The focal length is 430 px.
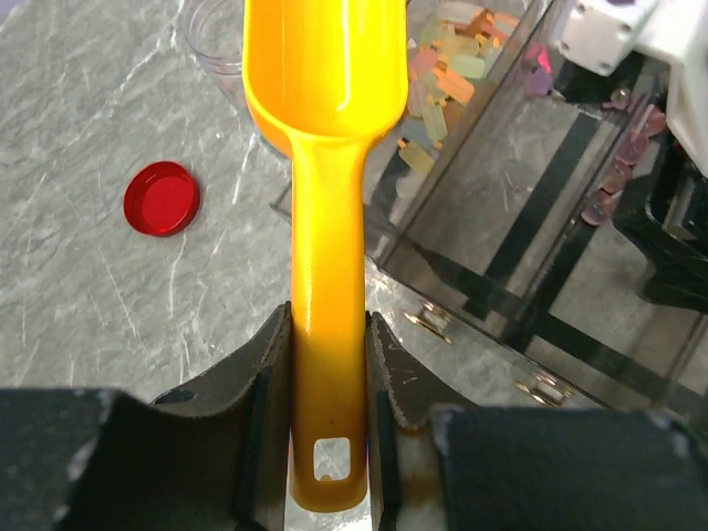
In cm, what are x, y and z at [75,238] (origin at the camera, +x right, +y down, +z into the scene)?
(-24.4, -2.6, 37.8)

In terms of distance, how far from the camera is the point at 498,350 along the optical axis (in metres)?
0.292

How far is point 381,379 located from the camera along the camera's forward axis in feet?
0.293

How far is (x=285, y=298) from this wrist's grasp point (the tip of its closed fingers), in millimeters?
185

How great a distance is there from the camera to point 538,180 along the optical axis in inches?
12.27

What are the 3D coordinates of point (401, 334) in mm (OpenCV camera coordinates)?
(34, 47, 308)

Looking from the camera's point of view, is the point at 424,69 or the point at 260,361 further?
the point at 424,69

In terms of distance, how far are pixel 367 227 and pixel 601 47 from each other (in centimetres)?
21.2

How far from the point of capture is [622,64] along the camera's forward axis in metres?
0.136

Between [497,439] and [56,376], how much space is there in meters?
0.415

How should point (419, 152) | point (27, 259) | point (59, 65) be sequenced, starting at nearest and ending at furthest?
point (419, 152) < point (27, 259) < point (59, 65)

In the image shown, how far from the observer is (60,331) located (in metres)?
0.361

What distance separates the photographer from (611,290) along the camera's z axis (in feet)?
0.940

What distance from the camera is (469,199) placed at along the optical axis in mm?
318

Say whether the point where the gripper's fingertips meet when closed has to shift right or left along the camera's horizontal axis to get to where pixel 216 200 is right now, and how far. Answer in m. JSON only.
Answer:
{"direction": "left", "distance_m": 0.107}

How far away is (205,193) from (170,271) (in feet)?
0.233

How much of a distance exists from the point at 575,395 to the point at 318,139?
24.6 cm

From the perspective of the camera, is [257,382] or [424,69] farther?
[424,69]

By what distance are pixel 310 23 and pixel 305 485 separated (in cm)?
15.2

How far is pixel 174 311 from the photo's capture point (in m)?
0.345

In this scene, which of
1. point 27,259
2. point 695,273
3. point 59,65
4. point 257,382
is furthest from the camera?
point 59,65

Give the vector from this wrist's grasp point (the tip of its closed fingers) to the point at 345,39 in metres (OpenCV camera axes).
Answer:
(0.003, -0.101, 0.006)

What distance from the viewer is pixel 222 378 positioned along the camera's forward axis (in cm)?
8.7

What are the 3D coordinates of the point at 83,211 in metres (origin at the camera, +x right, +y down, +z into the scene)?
(-0.240, -0.050, 0.383)

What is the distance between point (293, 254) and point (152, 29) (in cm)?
40.4

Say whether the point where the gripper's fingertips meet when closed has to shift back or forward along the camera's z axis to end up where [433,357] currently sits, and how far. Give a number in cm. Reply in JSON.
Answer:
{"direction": "forward", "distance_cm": 15.0}

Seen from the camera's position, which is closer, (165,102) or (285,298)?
(285,298)
